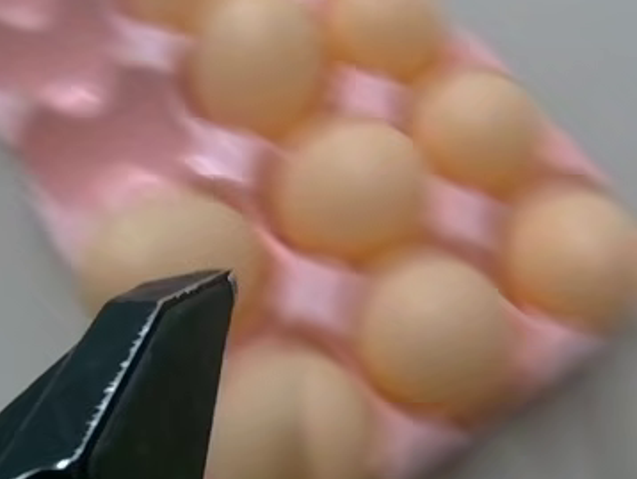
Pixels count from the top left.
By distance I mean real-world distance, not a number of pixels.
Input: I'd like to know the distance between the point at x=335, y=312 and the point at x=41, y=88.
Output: ~11.7cm
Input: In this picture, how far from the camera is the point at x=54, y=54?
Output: ~23.2cm
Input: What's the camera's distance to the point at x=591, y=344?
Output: ~17.7cm
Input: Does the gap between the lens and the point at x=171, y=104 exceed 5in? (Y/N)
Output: Y
